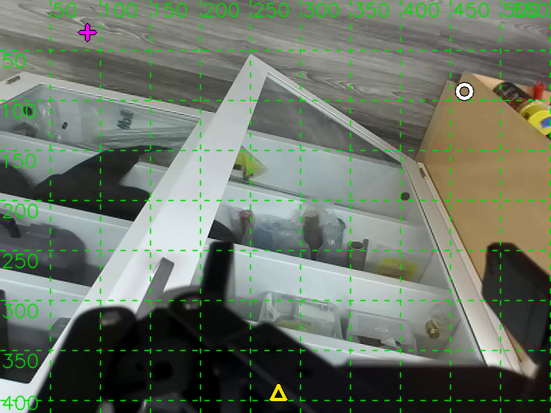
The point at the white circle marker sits 1.38 m from the camera.
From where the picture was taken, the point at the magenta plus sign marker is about 1.48 m away.
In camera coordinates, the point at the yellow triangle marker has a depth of 0.08 m.
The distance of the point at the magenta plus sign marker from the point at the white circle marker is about 1.17 m.
